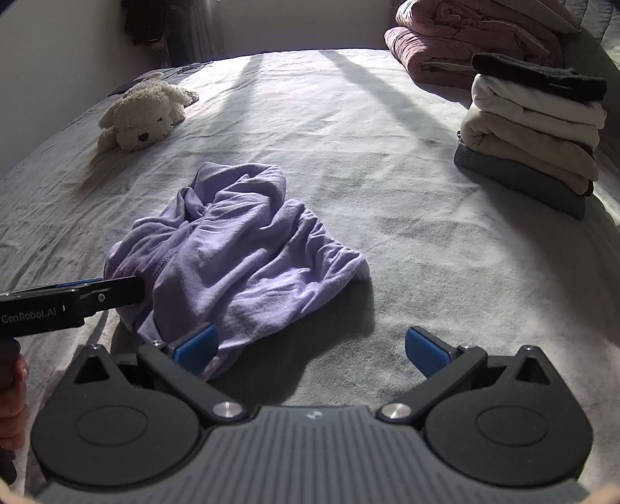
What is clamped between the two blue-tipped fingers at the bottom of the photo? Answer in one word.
Nothing

whether the white plush dog at (143, 116) is farther from the viewer than the point at (205, 31)
no

Tell me how far into the scene the point at (531, 330) sits, measured from the camera. Reply in plain English.
Along the camera's viewing axis, the point at (531, 330) is 17.0 cm out.

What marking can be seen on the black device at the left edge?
It has the text "GenRobot.AI" in light lettering.

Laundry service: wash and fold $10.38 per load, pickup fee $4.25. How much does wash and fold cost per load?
$10.38 per load

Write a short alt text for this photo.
A crumpled purple cloth lies on a bed in front of an open gripper, with a plush toy and a stack of folded fabric nearby.

